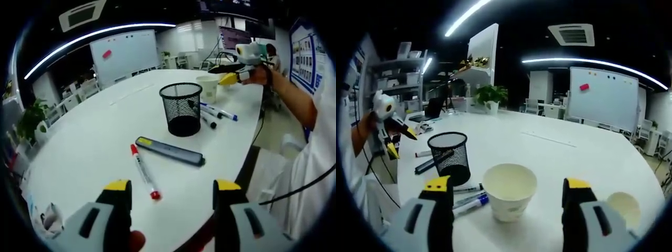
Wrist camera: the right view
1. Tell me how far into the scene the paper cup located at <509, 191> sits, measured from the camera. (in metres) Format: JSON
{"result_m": 0.112}
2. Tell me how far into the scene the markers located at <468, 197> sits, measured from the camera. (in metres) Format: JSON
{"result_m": 0.159}
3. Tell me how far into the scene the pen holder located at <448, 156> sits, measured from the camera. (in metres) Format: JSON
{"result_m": 0.175}
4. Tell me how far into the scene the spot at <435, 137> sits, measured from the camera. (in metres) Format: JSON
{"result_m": 0.214}
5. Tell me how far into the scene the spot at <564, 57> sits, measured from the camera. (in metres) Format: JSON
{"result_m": 2.933}
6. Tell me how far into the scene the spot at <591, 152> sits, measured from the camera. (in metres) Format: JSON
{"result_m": 0.348}
